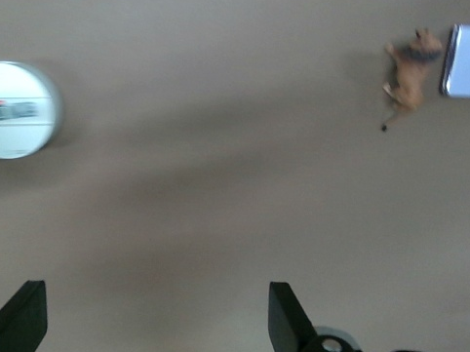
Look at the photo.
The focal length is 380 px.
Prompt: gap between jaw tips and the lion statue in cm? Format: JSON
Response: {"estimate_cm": 41.6}

